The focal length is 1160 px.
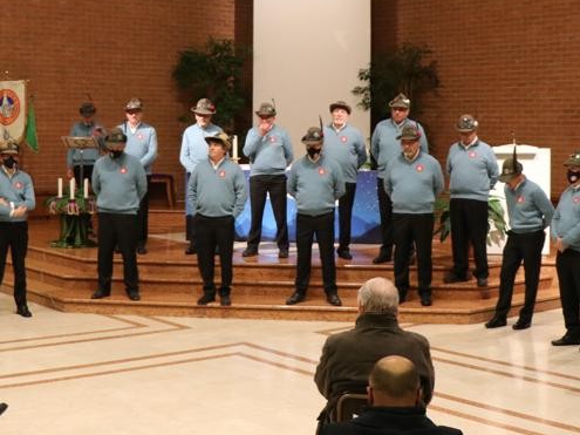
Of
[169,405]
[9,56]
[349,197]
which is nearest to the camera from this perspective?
[169,405]

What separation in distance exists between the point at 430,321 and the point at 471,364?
184 cm

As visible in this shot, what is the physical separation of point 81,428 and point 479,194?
17.3 feet

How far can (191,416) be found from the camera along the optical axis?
710cm

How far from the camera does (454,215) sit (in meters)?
11.0

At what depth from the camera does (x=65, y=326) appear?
10283 millimetres

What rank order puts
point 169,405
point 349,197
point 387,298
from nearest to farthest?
point 387,298 < point 169,405 < point 349,197

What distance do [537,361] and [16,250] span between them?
4.80 metres

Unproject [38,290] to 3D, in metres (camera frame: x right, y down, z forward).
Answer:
(-2.57, 0.74, 11.73)

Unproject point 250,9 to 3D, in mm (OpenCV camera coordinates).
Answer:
(-651, -3381, 18941)

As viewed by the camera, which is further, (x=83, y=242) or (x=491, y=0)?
(x=491, y=0)

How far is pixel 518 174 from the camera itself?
1006cm

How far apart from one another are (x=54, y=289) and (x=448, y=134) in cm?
776

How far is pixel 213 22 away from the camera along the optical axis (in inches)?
742

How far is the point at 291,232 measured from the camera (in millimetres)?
13556

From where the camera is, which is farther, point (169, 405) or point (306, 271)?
point (306, 271)

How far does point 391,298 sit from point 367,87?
37.1 ft

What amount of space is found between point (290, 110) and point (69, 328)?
6359 millimetres

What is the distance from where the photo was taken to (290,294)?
443 inches

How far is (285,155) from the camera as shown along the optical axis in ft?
38.1

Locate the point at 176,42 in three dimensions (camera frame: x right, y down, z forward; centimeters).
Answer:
(-181, -279, 1845)

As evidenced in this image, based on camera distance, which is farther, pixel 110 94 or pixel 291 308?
pixel 110 94

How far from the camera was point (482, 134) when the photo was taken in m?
17.3
